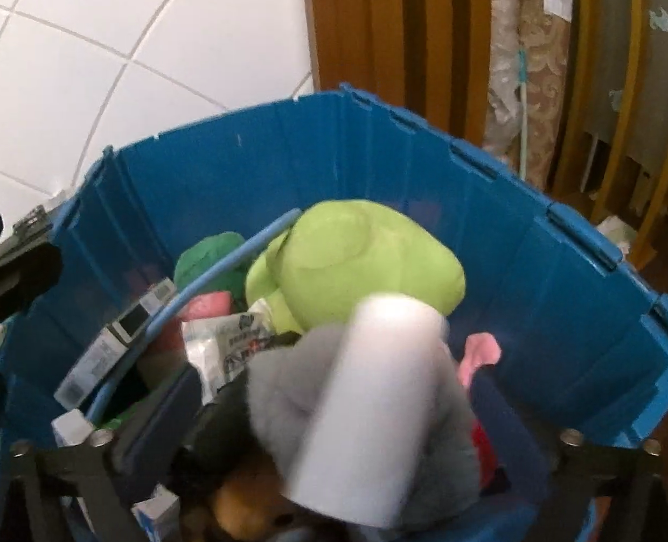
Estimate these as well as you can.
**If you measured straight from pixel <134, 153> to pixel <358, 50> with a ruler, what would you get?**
around 51.9cm

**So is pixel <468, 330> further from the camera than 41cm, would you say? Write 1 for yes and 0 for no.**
0

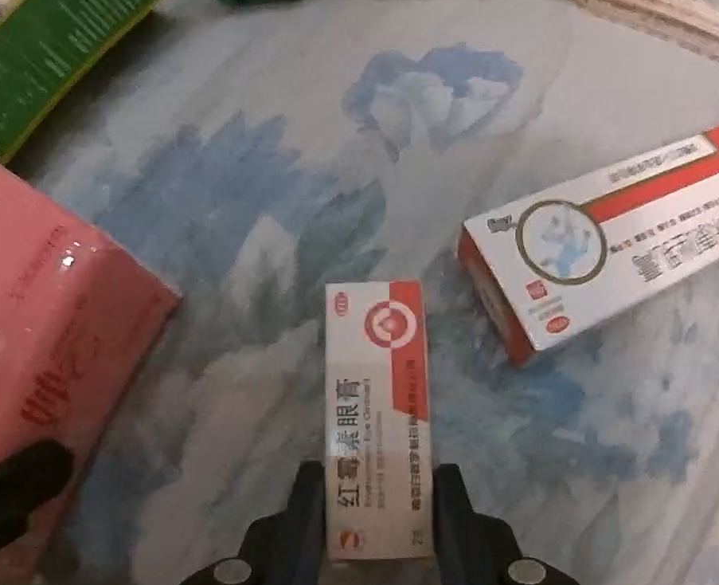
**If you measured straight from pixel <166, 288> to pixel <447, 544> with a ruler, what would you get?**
around 10.6cm

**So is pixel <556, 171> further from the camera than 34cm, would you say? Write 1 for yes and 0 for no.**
0

